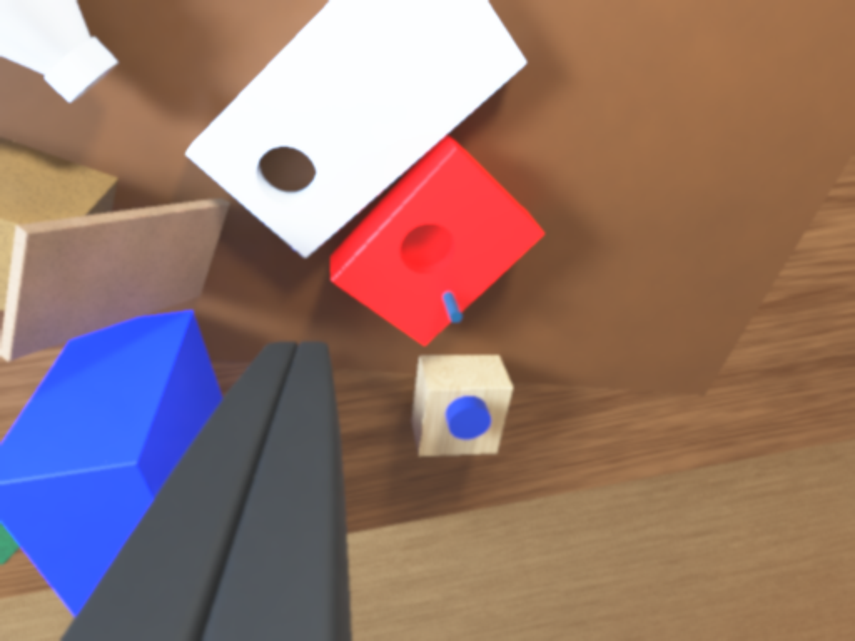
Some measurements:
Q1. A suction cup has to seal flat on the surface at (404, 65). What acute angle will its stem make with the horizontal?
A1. 90 degrees

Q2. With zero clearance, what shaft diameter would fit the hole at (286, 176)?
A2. 0.03 m

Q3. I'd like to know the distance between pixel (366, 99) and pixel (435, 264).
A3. 0.11 m

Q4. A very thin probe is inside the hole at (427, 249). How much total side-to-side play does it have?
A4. 0.03 m

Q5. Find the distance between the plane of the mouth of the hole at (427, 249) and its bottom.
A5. 0.01 m

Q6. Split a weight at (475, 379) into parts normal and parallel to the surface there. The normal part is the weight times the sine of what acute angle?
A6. 1 degree

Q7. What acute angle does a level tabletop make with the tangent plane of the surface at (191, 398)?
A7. 90 degrees

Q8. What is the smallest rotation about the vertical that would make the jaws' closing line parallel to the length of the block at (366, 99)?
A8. 39 degrees

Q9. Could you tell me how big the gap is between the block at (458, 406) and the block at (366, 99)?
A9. 0.12 m

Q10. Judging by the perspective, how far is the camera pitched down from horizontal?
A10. 55 degrees

